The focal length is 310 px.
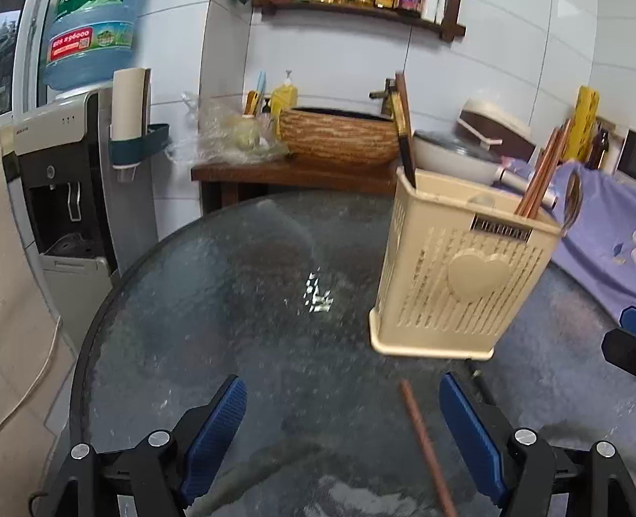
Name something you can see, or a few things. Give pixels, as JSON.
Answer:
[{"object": "glass table", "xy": [314, 298]}]

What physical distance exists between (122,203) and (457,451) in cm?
86.0

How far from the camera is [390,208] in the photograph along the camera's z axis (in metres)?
0.60

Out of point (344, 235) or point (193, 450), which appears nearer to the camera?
point (193, 450)

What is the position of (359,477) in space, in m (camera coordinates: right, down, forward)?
(0.026, 0.150, 0.170)

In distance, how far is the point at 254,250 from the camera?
414 millimetres

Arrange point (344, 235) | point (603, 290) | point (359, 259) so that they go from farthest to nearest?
point (603, 290)
point (344, 235)
point (359, 259)

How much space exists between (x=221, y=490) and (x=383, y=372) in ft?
0.56

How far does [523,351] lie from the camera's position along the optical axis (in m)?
0.28

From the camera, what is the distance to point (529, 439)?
56 mm

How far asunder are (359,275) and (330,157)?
494mm

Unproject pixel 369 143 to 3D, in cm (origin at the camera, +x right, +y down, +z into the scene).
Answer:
(12.7, -30.1, 75.0)

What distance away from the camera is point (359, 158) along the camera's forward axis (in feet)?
2.57

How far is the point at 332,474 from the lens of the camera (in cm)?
17.2

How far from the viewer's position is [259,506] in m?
0.15

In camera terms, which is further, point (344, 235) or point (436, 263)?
point (344, 235)

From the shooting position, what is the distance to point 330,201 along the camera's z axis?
0.60 m

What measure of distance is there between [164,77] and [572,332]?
1.07 metres
